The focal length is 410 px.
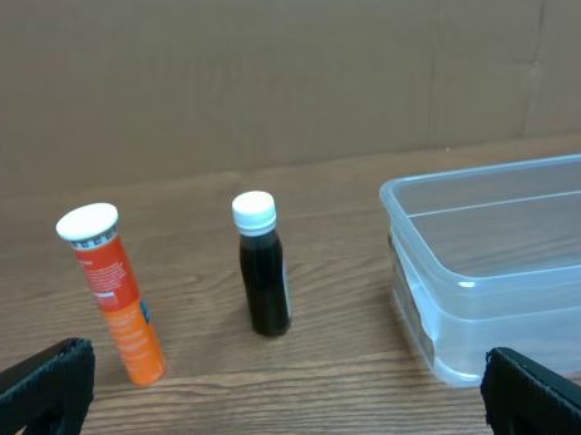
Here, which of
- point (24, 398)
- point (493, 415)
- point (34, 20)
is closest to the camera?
point (24, 398)

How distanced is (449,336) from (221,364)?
0.163 m

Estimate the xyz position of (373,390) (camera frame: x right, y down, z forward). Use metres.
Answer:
(0.055, 0.115, 0.270)

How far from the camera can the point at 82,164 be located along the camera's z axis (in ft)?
1.992

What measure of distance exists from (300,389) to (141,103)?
45.8 centimetres

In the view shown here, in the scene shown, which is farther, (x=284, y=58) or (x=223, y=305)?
(x=284, y=58)

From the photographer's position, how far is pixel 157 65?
1.796ft

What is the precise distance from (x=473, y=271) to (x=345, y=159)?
0.294 meters

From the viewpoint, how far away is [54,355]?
0.081 meters

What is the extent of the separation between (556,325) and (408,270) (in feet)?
0.286

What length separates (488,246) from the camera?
350 mm

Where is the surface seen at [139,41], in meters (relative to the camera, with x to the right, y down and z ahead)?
(-0.198, -0.231, 0.532)

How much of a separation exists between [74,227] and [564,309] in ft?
0.903

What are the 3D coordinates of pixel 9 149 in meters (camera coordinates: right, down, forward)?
(-0.414, -0.100, 0.592)

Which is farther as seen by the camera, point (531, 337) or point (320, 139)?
point (320, 139)

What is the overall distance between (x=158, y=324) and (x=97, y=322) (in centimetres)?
5.8

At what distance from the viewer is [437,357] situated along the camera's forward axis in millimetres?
258

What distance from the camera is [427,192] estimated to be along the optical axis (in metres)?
0.316

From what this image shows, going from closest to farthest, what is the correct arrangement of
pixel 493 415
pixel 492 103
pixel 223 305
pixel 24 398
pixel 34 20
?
pixel 24 398, pixel 493 415, pixel 223 305, pixel 34 20, pixel 492 103

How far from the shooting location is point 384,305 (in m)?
0.338

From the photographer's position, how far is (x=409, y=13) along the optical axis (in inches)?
21.02

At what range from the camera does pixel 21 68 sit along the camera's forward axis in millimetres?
540

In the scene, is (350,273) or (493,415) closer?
(493,415)
